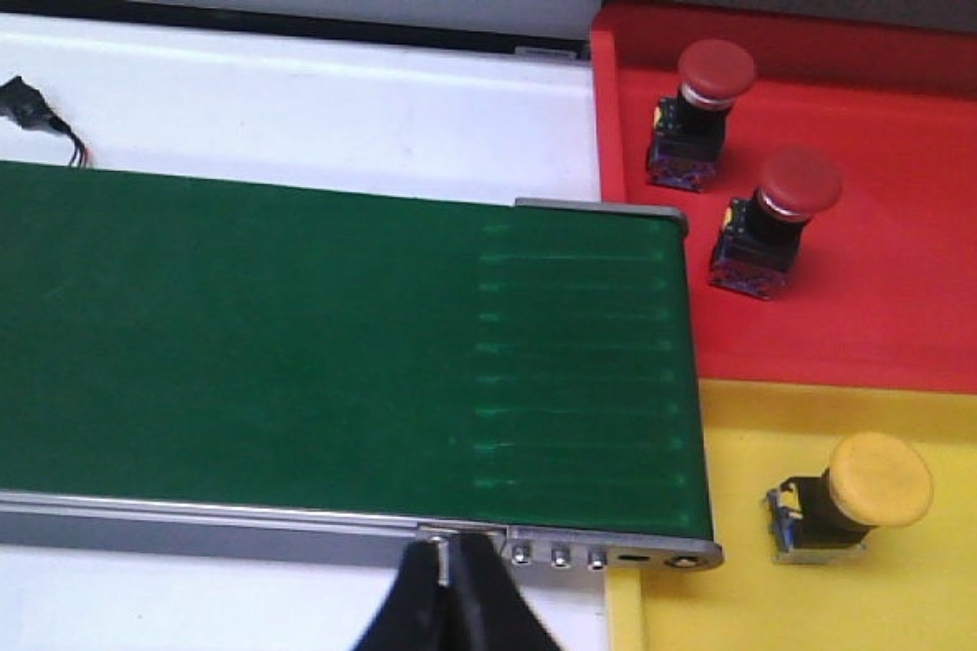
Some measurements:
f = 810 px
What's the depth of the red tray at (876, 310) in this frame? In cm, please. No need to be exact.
About 43 centimeters.
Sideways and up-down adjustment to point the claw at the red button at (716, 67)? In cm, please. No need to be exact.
Right: 13 centimeters, then up: 7 centimeters.
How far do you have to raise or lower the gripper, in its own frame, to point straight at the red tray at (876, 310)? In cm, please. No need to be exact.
Down: 5 centimeters.
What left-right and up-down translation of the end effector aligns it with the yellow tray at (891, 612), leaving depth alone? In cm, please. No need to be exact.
Right: 19 centimeters, then down: 15 centimeters.
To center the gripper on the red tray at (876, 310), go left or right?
Right.
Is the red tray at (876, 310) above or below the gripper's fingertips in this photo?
Above.
